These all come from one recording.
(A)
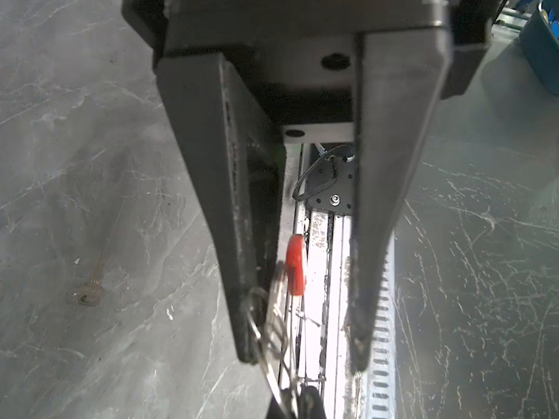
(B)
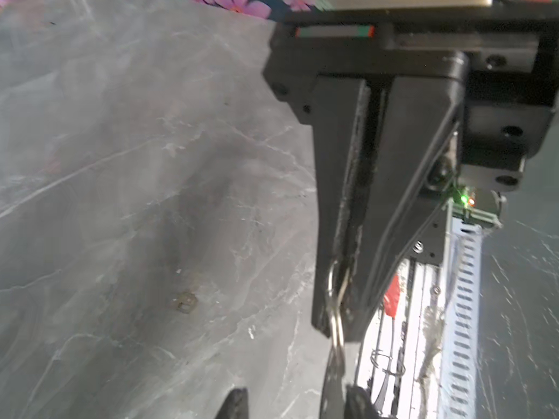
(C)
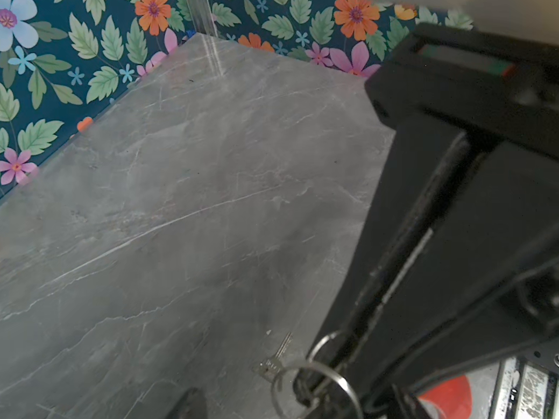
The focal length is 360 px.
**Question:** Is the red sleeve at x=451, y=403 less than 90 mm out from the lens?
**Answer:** No.

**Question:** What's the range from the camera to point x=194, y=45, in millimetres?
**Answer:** 771

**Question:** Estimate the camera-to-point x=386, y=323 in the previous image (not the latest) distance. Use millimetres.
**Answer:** 418

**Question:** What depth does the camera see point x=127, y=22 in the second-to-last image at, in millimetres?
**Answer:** 634

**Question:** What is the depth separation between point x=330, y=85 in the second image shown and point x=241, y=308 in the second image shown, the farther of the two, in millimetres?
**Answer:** 306

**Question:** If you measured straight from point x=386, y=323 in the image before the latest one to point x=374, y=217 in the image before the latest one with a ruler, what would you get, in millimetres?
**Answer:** 343

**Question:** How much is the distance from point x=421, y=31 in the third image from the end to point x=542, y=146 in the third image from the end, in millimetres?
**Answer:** 593

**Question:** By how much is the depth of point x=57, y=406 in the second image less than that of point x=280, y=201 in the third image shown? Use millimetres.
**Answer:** 127

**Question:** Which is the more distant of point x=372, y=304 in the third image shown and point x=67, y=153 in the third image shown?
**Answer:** point x=67, y=153 in the third image shown

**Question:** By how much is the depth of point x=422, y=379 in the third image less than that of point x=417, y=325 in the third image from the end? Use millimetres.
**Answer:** 324

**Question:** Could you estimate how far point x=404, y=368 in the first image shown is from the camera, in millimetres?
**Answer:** 402

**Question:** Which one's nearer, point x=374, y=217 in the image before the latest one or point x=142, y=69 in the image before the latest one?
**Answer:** point x=374, y=217 in the image before the latest one

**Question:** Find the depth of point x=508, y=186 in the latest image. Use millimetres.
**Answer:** 70

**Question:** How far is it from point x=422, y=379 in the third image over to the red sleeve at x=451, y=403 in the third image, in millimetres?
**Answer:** 103

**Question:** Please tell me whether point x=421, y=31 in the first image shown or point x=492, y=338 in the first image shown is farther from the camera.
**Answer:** point x=492, y=338 in the first image shown

